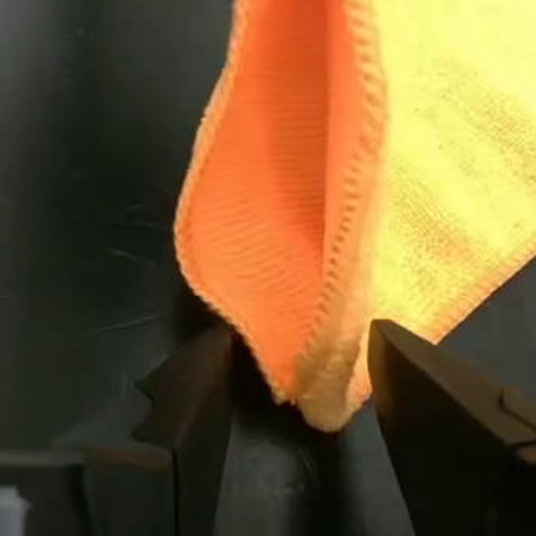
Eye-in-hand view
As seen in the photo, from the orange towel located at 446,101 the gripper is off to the left.
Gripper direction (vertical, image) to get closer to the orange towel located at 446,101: up.
